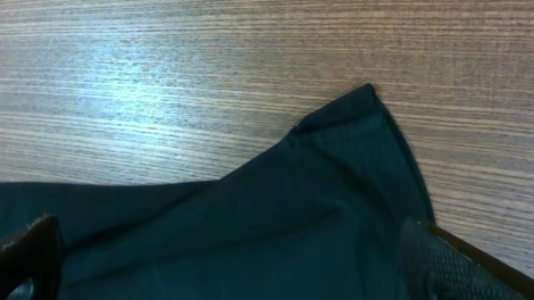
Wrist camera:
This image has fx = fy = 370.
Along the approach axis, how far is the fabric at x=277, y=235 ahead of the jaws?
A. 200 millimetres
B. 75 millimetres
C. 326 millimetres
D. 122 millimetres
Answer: B
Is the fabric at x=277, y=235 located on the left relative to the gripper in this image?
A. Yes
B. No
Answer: B
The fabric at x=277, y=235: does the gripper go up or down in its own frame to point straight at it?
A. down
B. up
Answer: A
